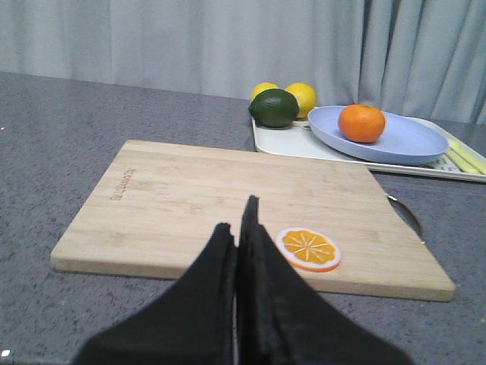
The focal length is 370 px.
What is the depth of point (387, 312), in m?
0.30
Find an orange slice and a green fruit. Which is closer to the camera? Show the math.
Orange slice: at (311, 251), depth ≈ 32.6 cm
Green fruit: at (274, 108), depth ≈ 62.3 cm
Comparison: 32.6 < 62.3
Closer: orange slice
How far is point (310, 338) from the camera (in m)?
0.06
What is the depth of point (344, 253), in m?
0.34
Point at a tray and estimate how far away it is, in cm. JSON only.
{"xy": [296, 141], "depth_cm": 61.9}
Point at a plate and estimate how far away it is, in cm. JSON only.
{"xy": [407, 142], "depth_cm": 66.7}
